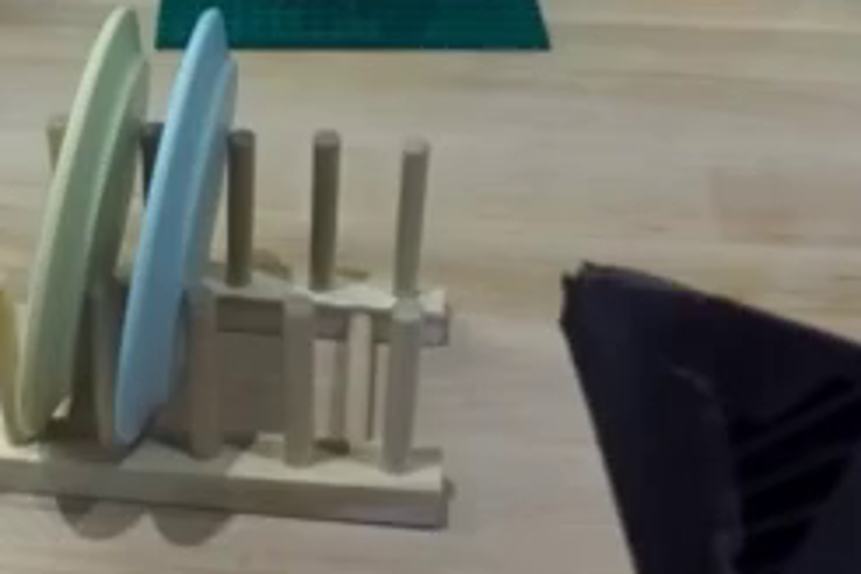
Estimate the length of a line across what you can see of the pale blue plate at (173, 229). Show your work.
Real size ≈ 10.7 cm
Edges: (135, 444), (216, 14)
Apparent size = √((216 − 135)² + (444 − 14)²) = 438 px
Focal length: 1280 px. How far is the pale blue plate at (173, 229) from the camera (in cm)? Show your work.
Distance = focal length × real size / apparent size = 1280 × 10.7 / 438 = 31.3 cm
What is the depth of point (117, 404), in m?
0.299
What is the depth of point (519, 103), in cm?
49.2
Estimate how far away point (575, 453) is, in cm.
36.1
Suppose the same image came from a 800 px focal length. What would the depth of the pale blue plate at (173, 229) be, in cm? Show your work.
Distance = focal length × real size / apparent size = 800 × 10.7 / 438 = 19.5 cm
